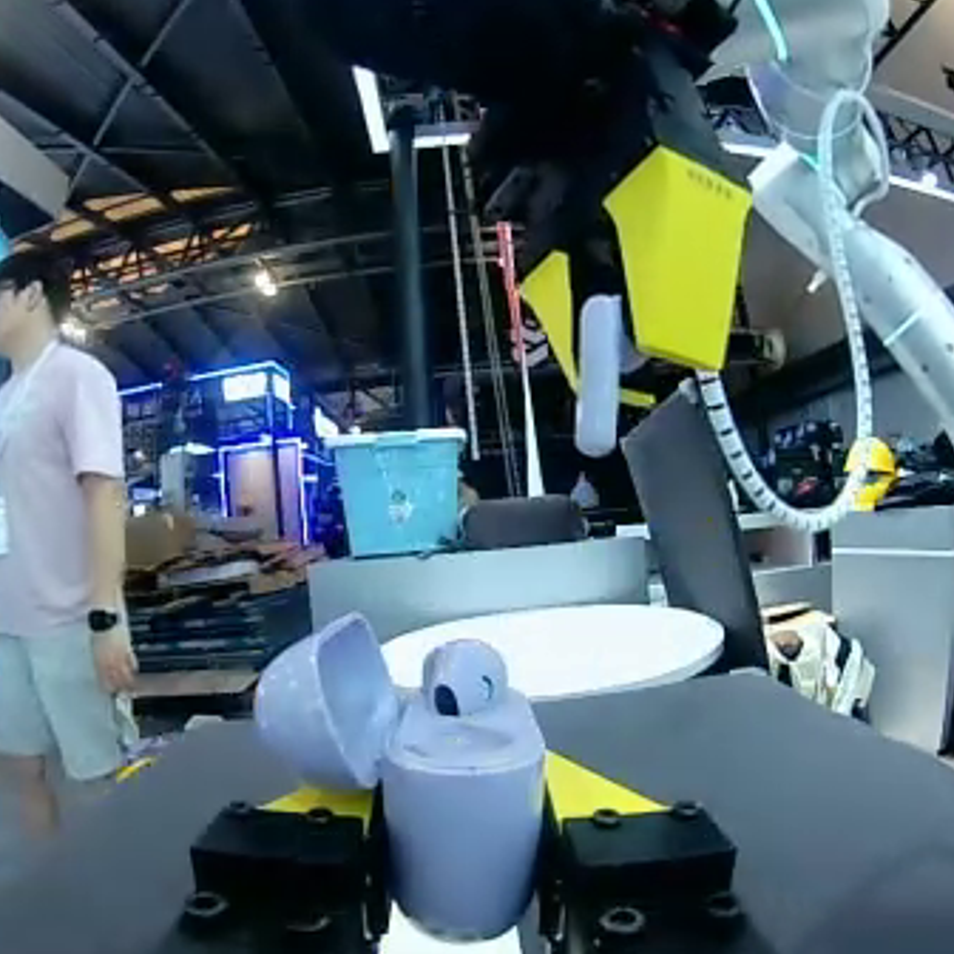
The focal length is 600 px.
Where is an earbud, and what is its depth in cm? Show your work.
Location: (464, 674)
Opposite edges: (424, 677), (506, 677)
Size in the image = 506 - 424 = 82 px
Physical size ≈ 1.5 cm
Depth = focal length * physical size / size in the image = 600 * 1.5 / 82 = 11.0 cm
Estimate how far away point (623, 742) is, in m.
0.499
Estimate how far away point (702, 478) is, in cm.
104.0
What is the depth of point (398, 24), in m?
0.117
